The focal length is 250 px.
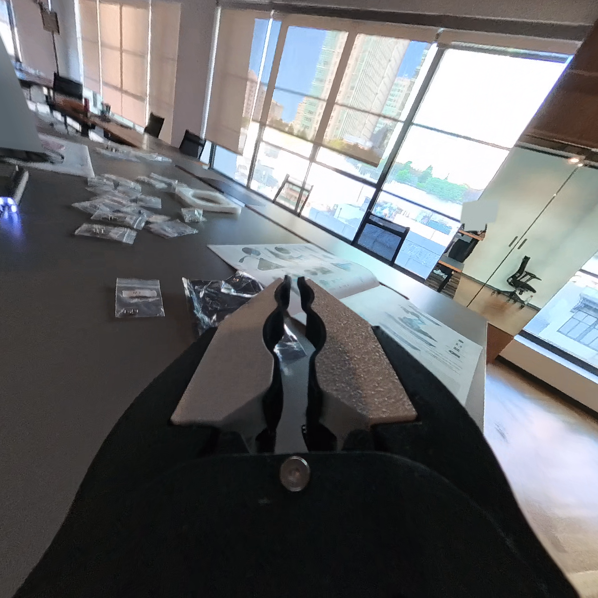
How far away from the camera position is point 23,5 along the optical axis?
4696 millimetres

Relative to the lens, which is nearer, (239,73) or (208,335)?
(208,335)

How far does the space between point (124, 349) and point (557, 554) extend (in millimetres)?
2145

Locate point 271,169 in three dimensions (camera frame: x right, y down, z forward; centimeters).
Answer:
(-49.9, -231.8, 449.5)

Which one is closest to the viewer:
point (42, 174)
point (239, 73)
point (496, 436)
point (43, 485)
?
point (43, 485)

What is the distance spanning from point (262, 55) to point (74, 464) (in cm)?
552.8

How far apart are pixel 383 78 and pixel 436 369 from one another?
4124mm

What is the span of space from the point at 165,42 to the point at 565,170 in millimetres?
6691

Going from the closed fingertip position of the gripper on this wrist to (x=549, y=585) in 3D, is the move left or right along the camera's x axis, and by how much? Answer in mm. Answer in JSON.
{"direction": "right", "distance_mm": 42}

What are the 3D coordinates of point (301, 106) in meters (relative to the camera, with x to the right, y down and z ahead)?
(0.036, -2.967, 3.877)

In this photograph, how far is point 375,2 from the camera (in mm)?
2793

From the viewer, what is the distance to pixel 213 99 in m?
4.666

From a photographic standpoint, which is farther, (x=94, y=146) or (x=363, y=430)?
(x=94, y=146)

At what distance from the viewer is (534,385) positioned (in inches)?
105.54

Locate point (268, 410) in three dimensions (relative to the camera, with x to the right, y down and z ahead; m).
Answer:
(-0.009, 0.032, 0.072)

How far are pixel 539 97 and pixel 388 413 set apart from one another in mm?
3860

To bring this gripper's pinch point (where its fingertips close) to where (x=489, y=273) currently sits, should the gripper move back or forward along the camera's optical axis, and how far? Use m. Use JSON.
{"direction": "forward", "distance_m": 2.308}

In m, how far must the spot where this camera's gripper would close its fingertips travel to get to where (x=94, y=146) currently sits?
0.933

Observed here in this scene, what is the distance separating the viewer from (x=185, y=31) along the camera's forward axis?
441.5cm

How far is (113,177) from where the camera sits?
0.549 meters

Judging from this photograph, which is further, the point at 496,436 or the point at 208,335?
the point at 496,436

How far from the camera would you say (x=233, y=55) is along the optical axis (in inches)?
166.05

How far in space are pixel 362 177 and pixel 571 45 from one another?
81.93 inches

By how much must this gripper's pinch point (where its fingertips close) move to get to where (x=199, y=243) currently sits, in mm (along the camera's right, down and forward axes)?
(-166, -81, 270)

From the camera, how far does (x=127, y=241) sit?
34.8cm

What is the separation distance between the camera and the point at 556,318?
2697mm

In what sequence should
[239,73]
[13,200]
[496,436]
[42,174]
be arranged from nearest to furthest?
[13,200] → [42,174] → [496,436] → [239,73]
